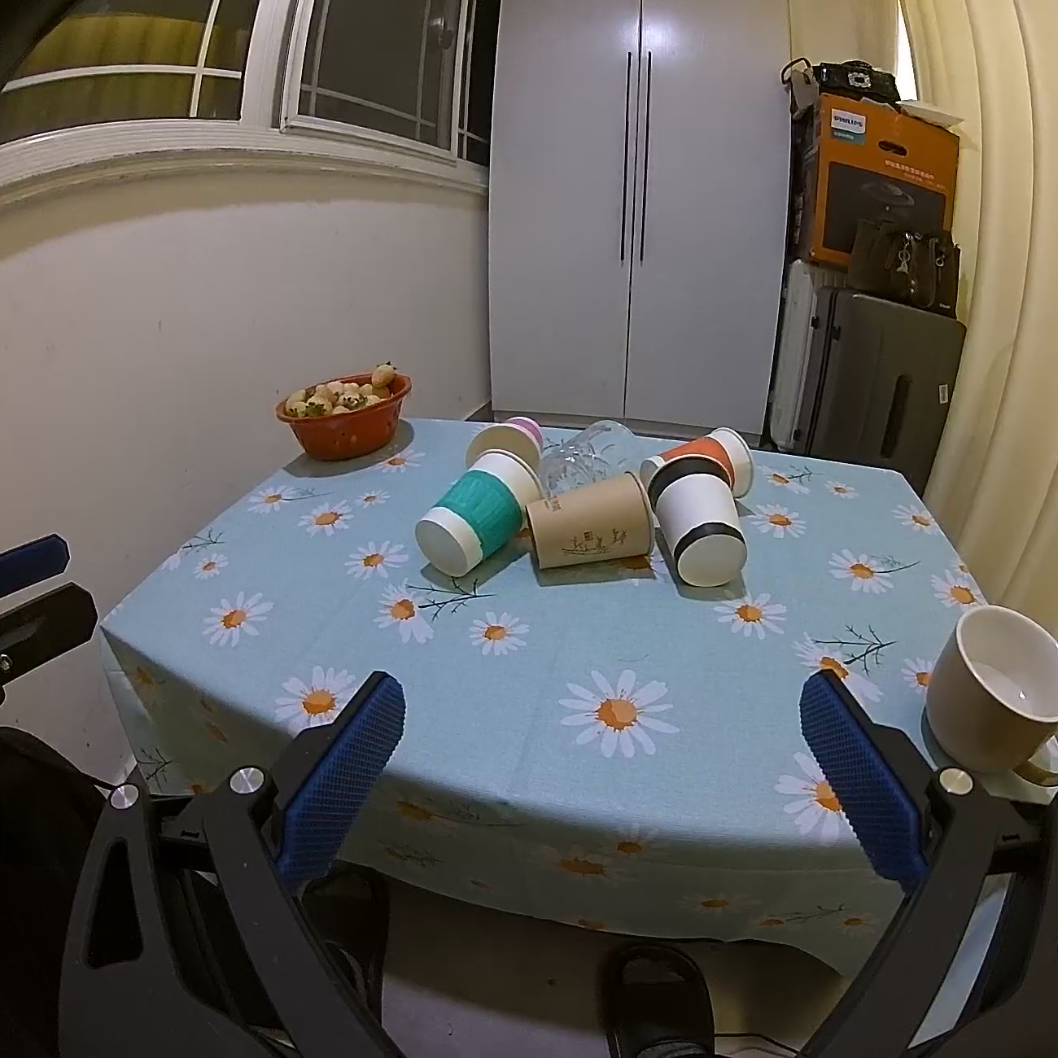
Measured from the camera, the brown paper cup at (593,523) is 36.7 cm away.
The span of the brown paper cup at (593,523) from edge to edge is 5.6 cm.
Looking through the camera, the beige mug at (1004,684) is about 25.0 cm away.
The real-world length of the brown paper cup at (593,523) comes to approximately 8.9 cm.
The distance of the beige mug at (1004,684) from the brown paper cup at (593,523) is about 32.7 cm.
